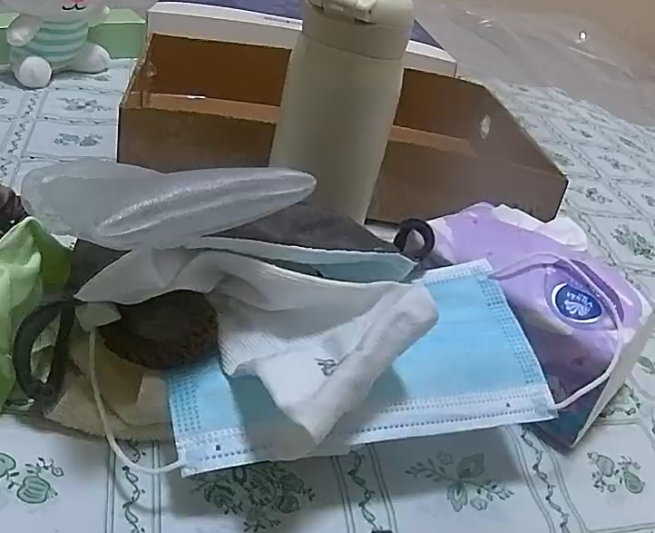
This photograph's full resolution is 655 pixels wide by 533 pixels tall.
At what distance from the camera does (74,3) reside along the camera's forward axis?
0.604 metres

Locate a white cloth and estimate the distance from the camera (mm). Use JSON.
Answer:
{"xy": [341, 352], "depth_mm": 251}

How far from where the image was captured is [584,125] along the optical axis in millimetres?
872

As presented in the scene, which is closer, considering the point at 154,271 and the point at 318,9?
the point at 154,271

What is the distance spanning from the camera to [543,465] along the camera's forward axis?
1.070 feet

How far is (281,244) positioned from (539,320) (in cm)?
14.2

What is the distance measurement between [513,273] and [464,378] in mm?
75

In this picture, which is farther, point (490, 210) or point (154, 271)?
point (490, 210)

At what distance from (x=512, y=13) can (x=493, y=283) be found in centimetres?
150.1

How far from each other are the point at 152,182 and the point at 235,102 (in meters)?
0.433

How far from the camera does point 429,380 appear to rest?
291mm

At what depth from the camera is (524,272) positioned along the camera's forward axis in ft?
1.131

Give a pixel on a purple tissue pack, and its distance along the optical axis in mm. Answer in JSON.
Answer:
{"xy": [583, 316], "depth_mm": 324}

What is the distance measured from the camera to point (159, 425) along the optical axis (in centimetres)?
27.6

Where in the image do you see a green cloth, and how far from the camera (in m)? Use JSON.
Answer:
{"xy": [2, 307], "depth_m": 0.248}

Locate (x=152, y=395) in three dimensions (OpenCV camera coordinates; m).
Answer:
(-0.072, 0.053, 0.270)

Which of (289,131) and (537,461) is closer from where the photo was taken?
(537,461)

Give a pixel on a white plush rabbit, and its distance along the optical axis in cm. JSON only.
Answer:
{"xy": [57, 5], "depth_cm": 59.1}

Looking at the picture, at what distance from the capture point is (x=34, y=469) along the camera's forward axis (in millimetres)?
250

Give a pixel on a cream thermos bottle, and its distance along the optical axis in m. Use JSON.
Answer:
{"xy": [341, 88], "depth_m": 0.368}

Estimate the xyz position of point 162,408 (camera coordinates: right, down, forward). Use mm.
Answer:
(-68, 58, 269)

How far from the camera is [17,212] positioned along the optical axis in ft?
1.172

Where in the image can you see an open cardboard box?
[445,151]
